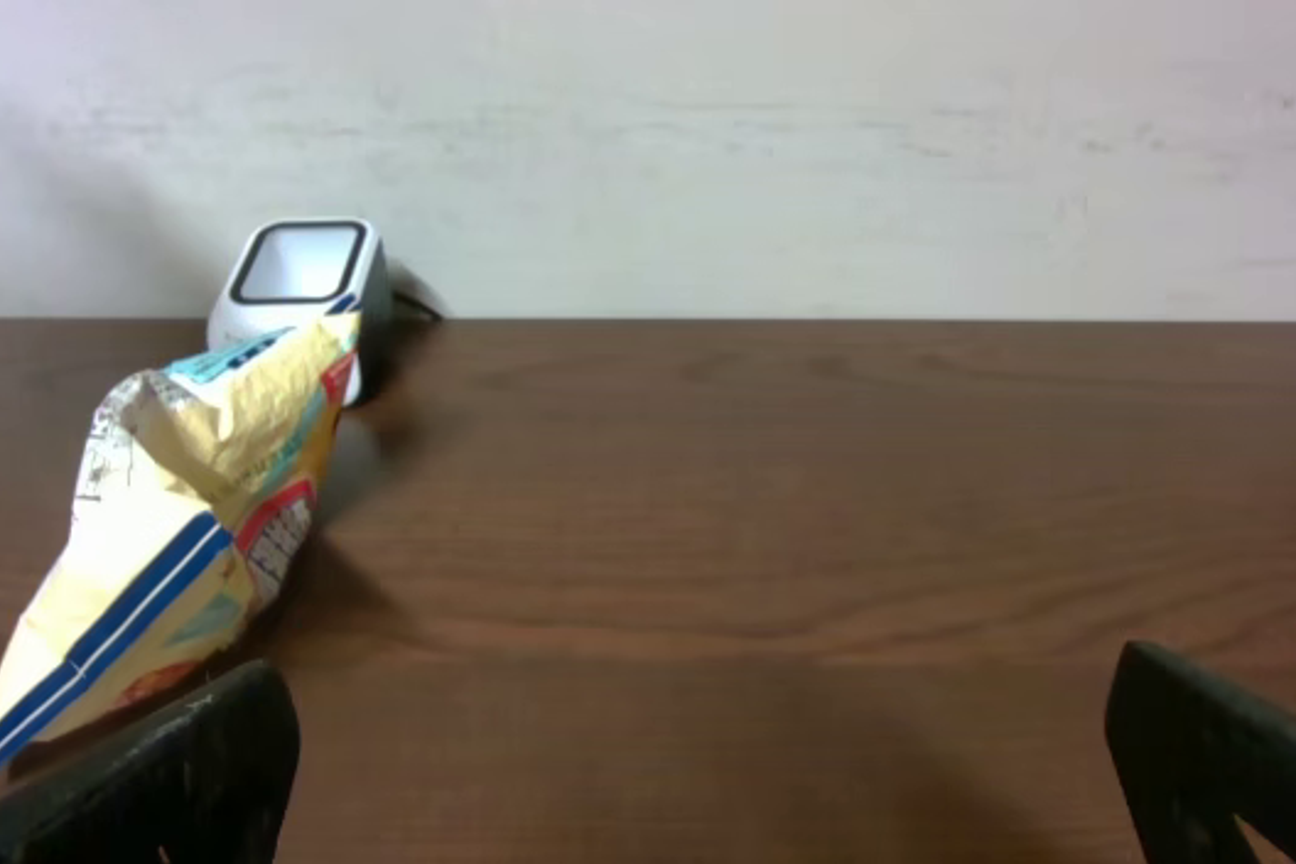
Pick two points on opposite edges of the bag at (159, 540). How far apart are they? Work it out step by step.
Physical span ≈ 8.0 cm
Edges: (74, 507), (278, 586)
Apparent span = √((278 - 74)² + (586 - 507)²) = 219 px
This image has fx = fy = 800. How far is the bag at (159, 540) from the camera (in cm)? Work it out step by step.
Distance from the camera = focal length × physical span / apparent span = 800 × 8.0 / 219 = 29.2 cm
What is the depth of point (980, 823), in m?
0.253
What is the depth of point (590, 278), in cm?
59.6
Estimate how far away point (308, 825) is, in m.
0.256
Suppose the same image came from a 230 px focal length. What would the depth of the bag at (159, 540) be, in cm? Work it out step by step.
Distance from the camera = focal length × physical span / apparent span = 230 × 8.0 / 219 = 8.4 cm
